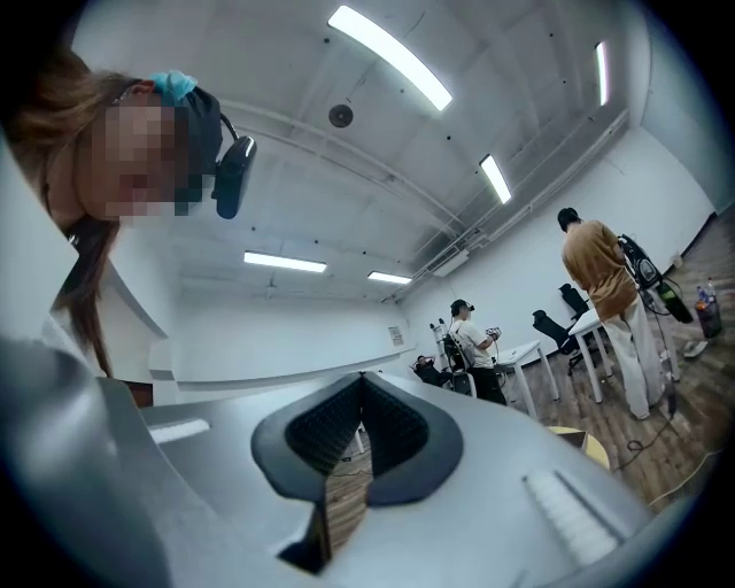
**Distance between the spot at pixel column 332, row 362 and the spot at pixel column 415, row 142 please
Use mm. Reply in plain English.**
The straight-line distance between the spot at pixel column 332, row 362 and the spot at pixel column 415, row 142 is 3865 mm.

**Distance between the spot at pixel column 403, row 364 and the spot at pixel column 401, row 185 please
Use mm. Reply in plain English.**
The straight-line distance between the spot at pixel column 403, row 364 and the spot at pixel column 401, row 185 is 3924 mm.

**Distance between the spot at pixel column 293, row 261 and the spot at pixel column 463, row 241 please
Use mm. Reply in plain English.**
The straight-line distance between the spot at pixel column 293, row 261 and the spot at pixel column 463, row 241 is 3267 mm.

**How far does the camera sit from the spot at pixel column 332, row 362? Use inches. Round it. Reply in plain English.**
The z-distance from the camera to the spot at pixel column 332, row 362 is 125 in.

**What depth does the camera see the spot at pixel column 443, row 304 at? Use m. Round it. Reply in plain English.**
The distance from the camera to the spot at pixel column 443, row 304 is 4.07 m.

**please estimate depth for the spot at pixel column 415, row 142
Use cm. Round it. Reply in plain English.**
Measured from the camera, the spot at pixel column 415, row 142 is 189 cm away.

